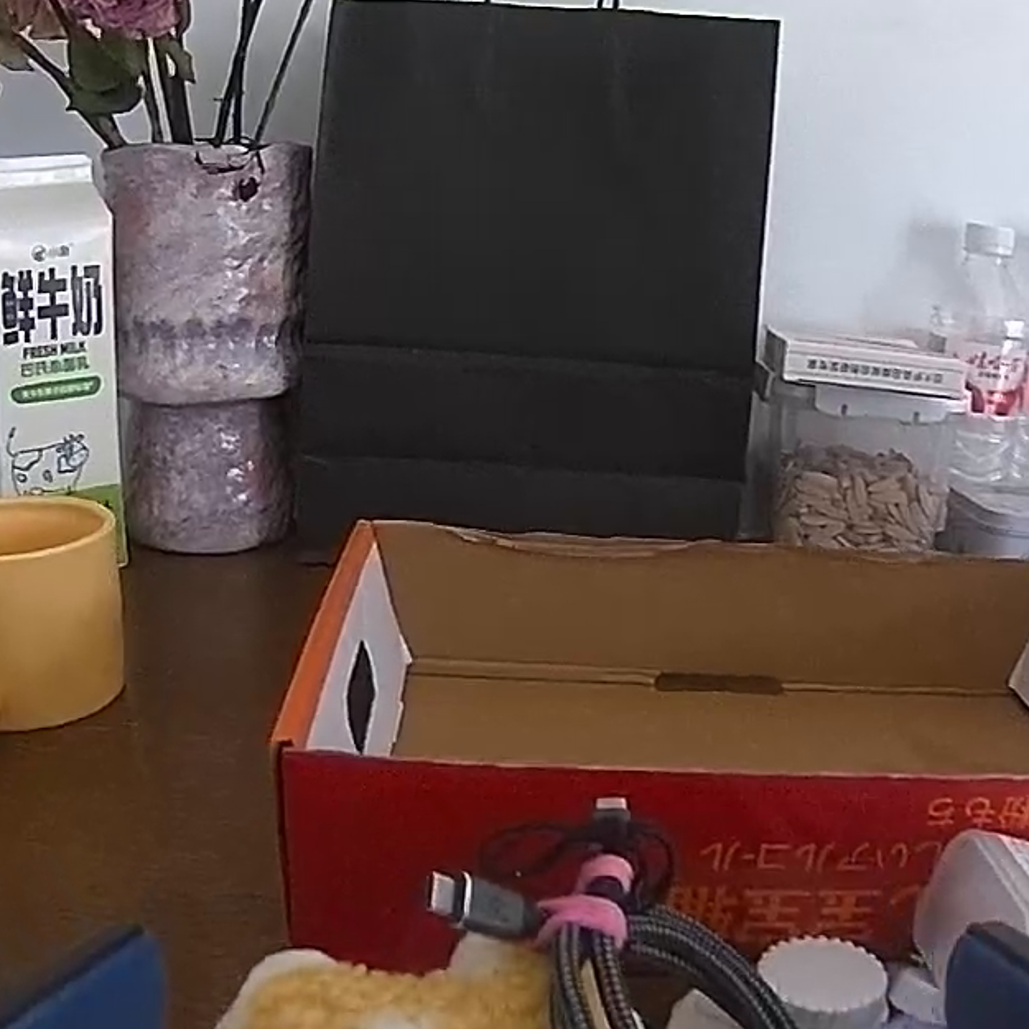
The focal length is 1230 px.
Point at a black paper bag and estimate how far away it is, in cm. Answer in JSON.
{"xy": [542, 259], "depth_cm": 65.1}
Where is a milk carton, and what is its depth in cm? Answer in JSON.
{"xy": [43, 349], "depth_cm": 60.2}
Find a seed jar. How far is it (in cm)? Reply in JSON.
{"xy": [855, 465], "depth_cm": 68.9}
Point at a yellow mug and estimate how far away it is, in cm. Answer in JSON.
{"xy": [15, 613], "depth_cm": 45.1}
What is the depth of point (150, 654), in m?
0.56
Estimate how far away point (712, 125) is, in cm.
62.2
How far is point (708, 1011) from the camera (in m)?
0.32
